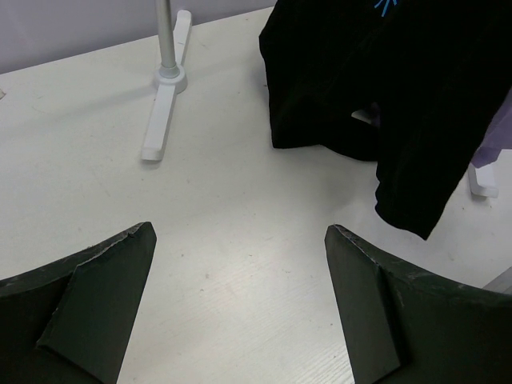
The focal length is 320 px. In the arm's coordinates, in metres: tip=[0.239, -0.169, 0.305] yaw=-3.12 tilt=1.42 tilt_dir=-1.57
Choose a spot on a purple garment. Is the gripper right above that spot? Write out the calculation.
Purple garment: at (498, 136)
Going straight down, the gripper lands at: (220, 324)
Error right in the picture ≈ 0.284 m
Error up in the picture ≈ 0.165 m
Picture right, in the arm's axes = (cos(yaw), sin(yaw)) = (cos(-3.12), sin(-3.12)) = (-1.000, -0.022)
Picture up, in the arm's axes = (-sin(yaw), cos(yaw)) = (0.022, -1.000)
Move = error right × picture right + error up × picture up = 0.284 × (-1.000, -0.022) + 0.165 × (0.022, -1.000) = (-0.280, -0.171) m
Goal = tip + move = (0.239, -0.169) + (-0.280, -0.171) = (-0.041, -0.340) m
Length of the move = √((-0.280)² + (-0.171)²) = 0.328 m
Lined up (within 0.02 m)? 0.328 ≥ 0.02, so no
